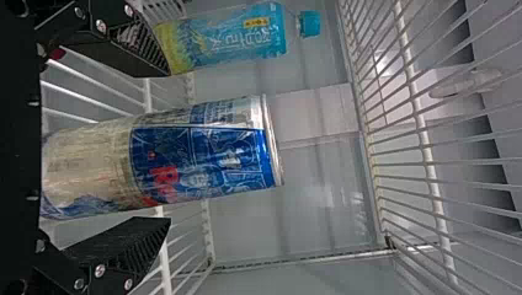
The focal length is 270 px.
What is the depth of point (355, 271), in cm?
35.3
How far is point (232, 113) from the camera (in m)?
0.135
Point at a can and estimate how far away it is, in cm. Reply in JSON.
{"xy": [175, 156], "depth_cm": 12.9}
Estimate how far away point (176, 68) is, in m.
0.336
